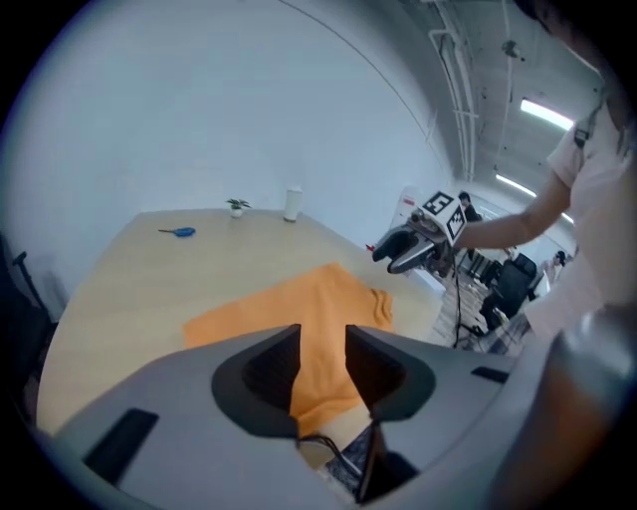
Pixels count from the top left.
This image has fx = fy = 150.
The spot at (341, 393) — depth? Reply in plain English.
From the viewpoint of this photo, the spot at (341, 393) is 0.160 m away.
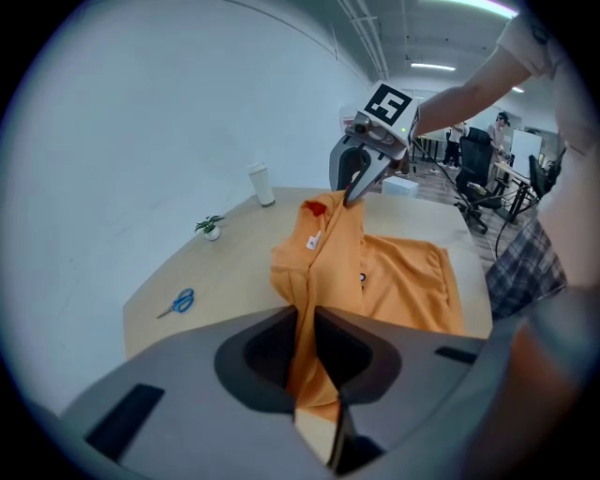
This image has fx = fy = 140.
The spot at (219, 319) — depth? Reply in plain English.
From the viewpoint of this photo, the spot at (219, 319) is 0.257 m away.
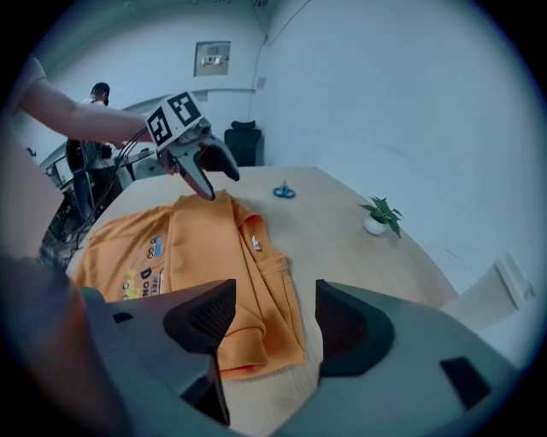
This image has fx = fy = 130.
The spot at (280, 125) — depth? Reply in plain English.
From the viewpoint of this photo, the spot at (280, 125) is 1.073 m away.
